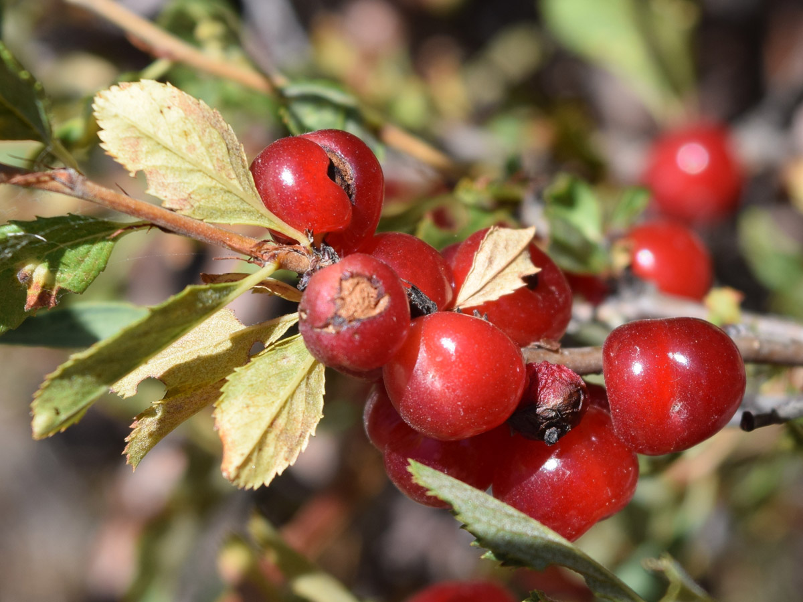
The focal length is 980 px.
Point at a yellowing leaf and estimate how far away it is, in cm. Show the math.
Location: (181, 153)
Edge pixels: (104, 91), (304, 241)
Apparent span = sqrt((304 - 104)^2 + (241 - 91)^2) = 250 px
Physical span: about 1.7 cm
Depth = focal length * physical span / apparent span = 980 * 1.7 / 250 = 6.7 cm
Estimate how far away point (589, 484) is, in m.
0.07
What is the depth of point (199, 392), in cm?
7.2
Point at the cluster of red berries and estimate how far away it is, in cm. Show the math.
Location: (480, 354)
Edge pixels: (251, 166), (673, 451)
Apparent span = sqrt((673 - 251)^2 + (451 - 166)^2) = 509 px
Physical span: about 3.7 cm
Depth = focal length * physical span / apparent span = 980 * 3.7 / 509 = 7.1 cm
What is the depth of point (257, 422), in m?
0.07
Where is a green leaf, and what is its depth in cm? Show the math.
Location: (125, 352)
Edge pixels: (33, 417), (272, 265)
Apparent span = sqrt((272 - 33)^2 + (417 - 265)^2) = 283 px
Physical span: about 1.8 cm
Depth = focal length * physical span / apparent span = 980 * 1.8 / 283 = 6.2 cm
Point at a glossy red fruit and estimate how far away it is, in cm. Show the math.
Location: (569, 476)
Edge pixels: (494, 492), (637, 461)
Apparent span = sqrt((637 - 494)^2 + (492 - 461)^2) = 146 px
Physical span: about 1.1 cm
Depth = focal length * physical span / apparent span = 980 * 1.1 / 146 = 7.4 cm
